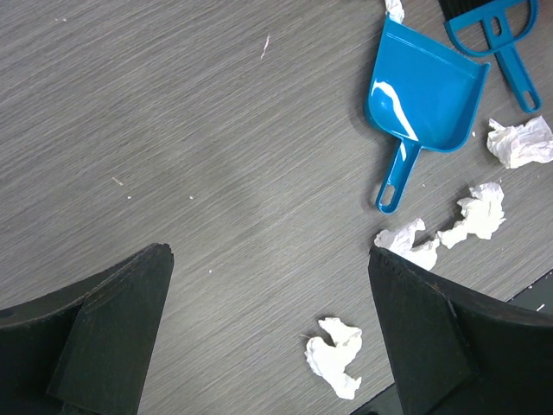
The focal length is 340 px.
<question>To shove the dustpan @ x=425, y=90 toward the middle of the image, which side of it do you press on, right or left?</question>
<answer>Right</answer>
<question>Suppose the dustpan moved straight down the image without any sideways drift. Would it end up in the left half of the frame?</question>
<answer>No</answer>
